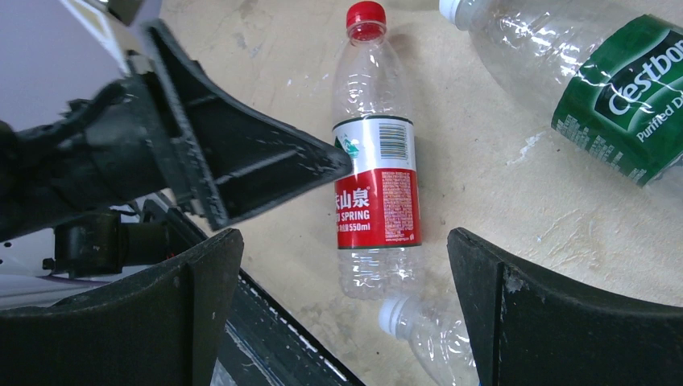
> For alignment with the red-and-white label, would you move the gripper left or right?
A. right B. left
A. right
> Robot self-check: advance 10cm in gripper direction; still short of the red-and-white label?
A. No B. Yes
A. No
